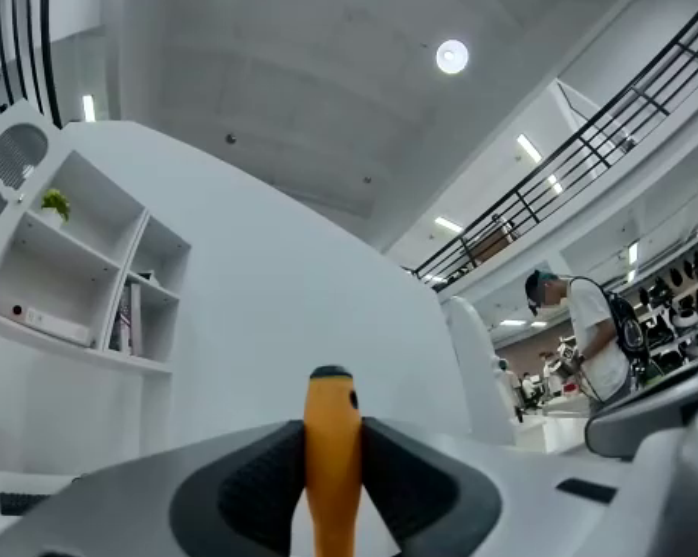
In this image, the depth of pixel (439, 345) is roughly 1.927 m.
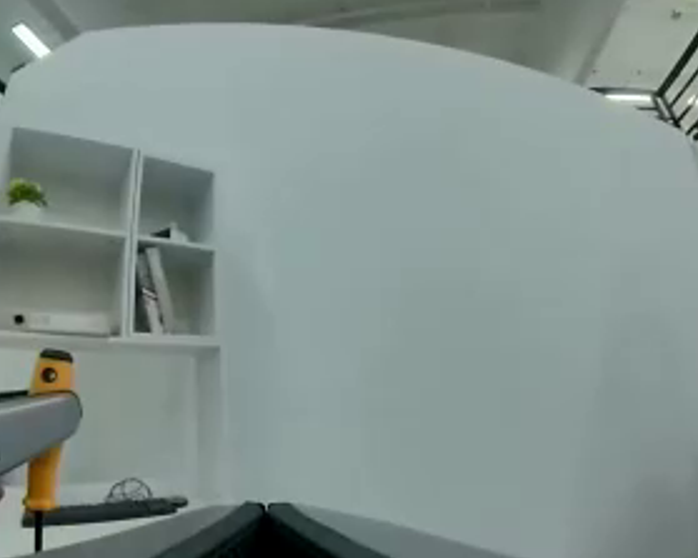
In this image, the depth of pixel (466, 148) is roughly 1.541 m.
